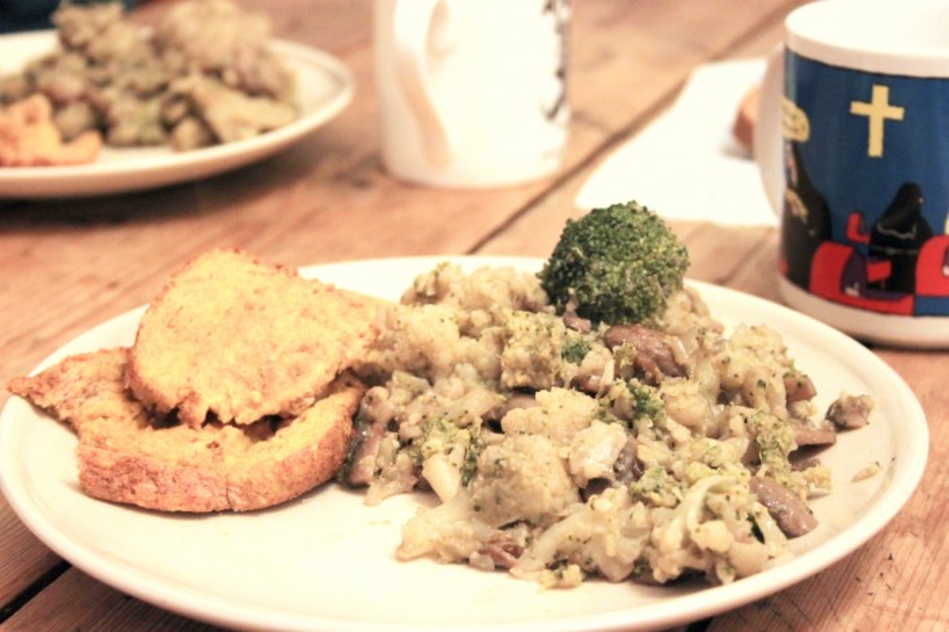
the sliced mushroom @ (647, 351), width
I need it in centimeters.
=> 1.3
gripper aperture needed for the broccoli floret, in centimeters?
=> 4.4
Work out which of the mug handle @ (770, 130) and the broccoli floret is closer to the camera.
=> broccoli floret
